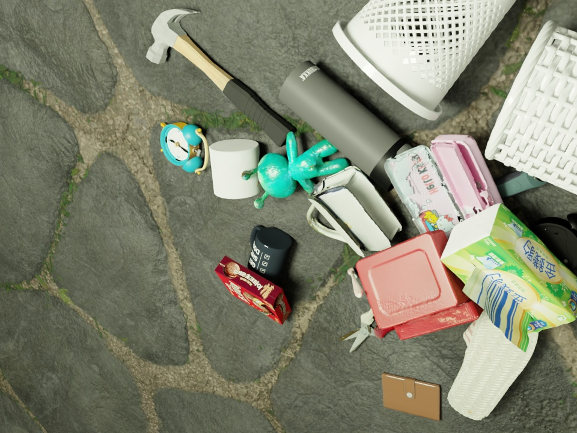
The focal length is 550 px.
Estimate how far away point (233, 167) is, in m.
1.005
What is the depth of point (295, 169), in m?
0.952
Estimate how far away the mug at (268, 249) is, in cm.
110.2
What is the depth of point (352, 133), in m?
0.869
